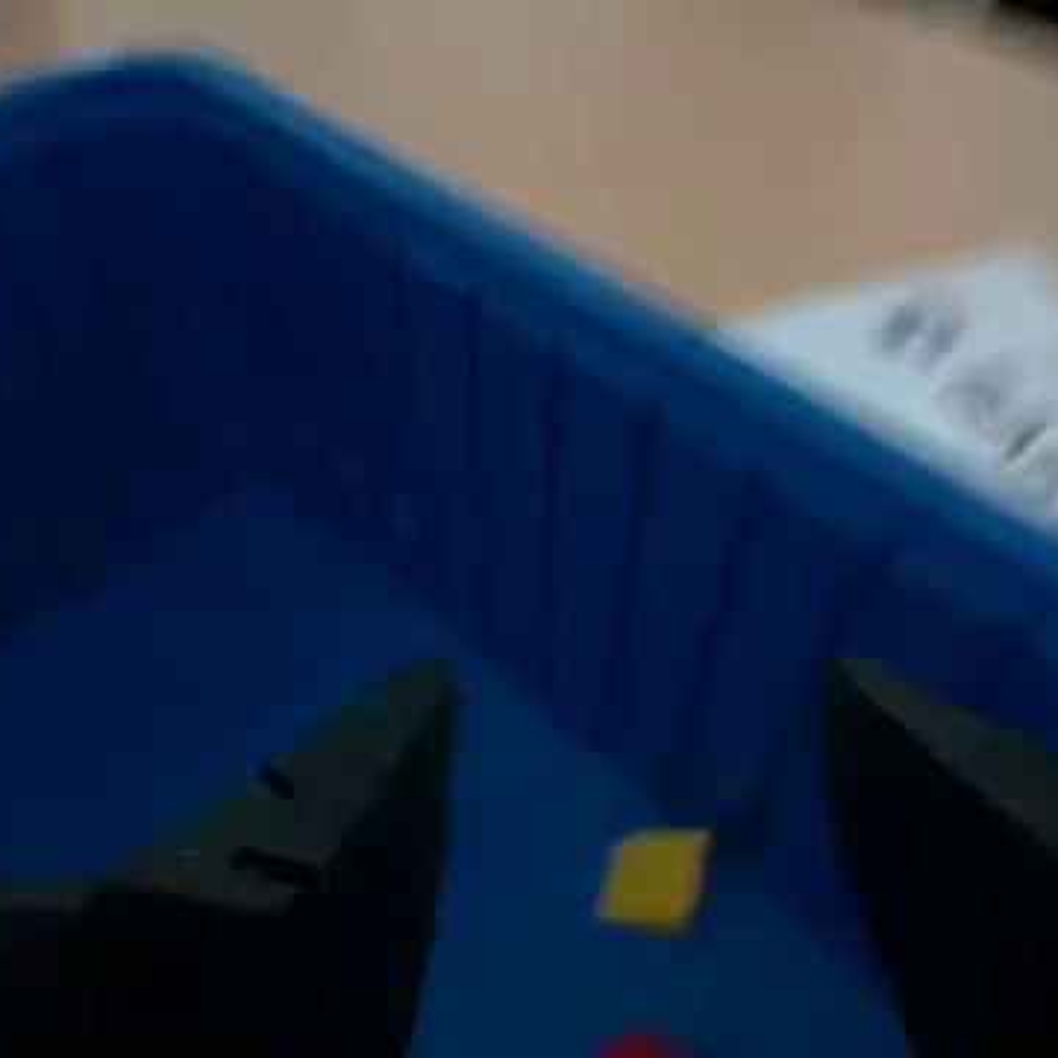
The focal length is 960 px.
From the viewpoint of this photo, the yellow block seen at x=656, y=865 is 34.8 centimetres away.
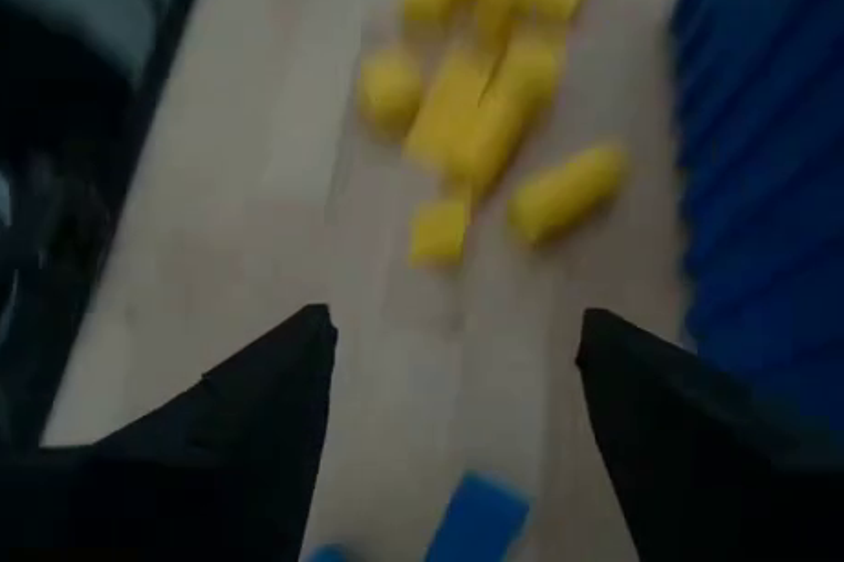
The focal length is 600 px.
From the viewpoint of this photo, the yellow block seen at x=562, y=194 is 31.2 centimetres away.
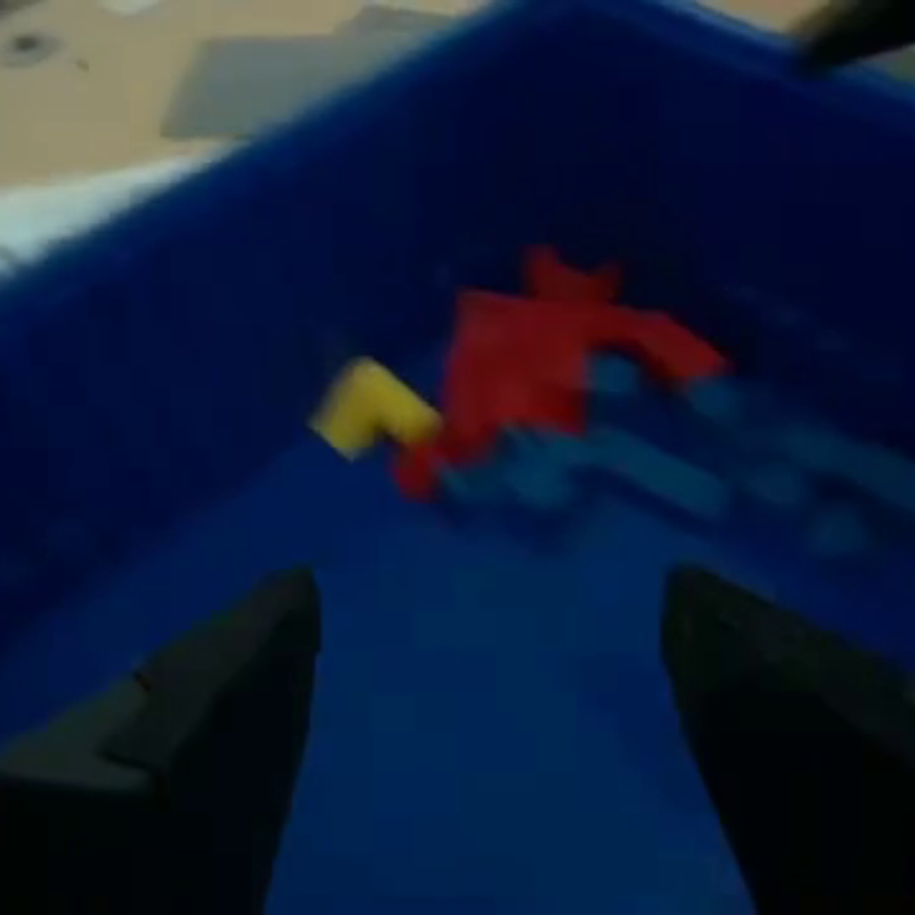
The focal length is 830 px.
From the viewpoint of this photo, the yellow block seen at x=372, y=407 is 53.4 centimetres away.
